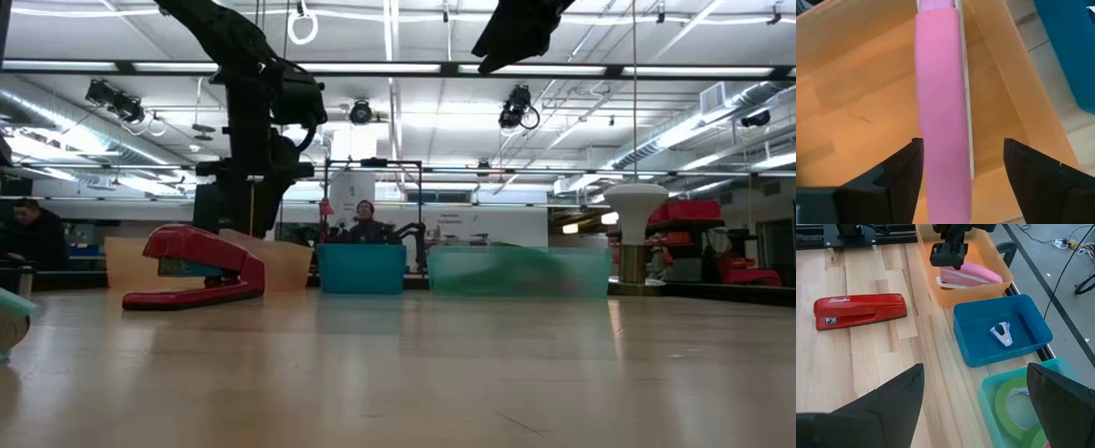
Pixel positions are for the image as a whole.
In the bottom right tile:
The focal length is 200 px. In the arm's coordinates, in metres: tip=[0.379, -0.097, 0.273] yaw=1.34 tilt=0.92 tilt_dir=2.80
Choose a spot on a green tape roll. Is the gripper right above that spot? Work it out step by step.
Green tape roll: pixel (1016, 407)
Going straight down, the gripper lands at: (941, 433)
Gap right in the picture ~ 0.144 m
Gap up in the picture ~ 0.048 m
Picture right, in the arm's axes = (cos(yaw), sin(yaw)) = (cos(1.34), sin(1.34)) = (0.229, 0.973)
Picture up, in the arm's axes = (-sin(yaw), cos(yaw)) = (-0.973, 0.229)
Move = gap right * picture right + gap up * picture up = 0.144 * (0.229, 0.973) + 0.048 * (-0.973, 0.229) = (-0.014, 0.151) m
New position = tip + move = (0.379, -0.097) + (-0.014, 0.151) = (0.365, 0.054) m
Length of the move = sqrt((-0.014)**2 + 0.151**2) = 0.152 m
Lined up (within 0.02 m)? 0.152 >= 0.02, so no
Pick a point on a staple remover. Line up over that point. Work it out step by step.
Staple remover: pixel (1001, 334)
Going straight down, the gripper lands at: (941, 433)
Gap right in the picture ~ 0.129 m
Gap up in the picture ~ 0.209 m
Picture right, in the arm's axes = (cos(yaw), sin(yaw)) = (cos(1.34), sin(1.34)) = (0.229, 0.973)
Picture up, in the arm's axes = (-sin(yaw), cos(yaw)) = (-0.973, 0.229)
Move = gap right * picture right + gap up * picture up = 0.129 * (0.229, 0.973) + 0.209 * (-0.973, 0.229) = (-0.174, 0.173) m
New position = tip + move = (0.379, -0.097) + (-0.174, 0.173) = (0.205, 0.076) m
Length of the move = sqrt((-0.174)**2 + 0.173**2) = 0.245 m
Lined up to begin with (within 0.02 m)? 0.245 >= 0.02, so no
